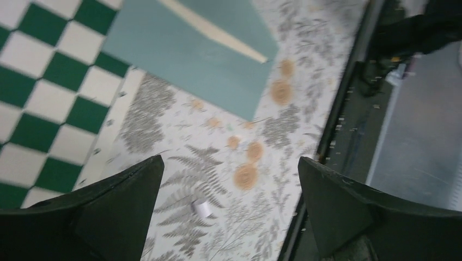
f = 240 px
How far is it from the fingertips to the thin cream strip in metres? Return JSON.
Answer:
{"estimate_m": 0.242}
Which way should I jog the tool to line it up with the envelope seen at column 199, row 42, left or right? Return JSON.
Answer:
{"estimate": "left"}
How far does the hand need to go straight ahead to be even with the envelope seen at column 199, row 42 in metres? Return JSON.
Answer:
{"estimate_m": 0.220}
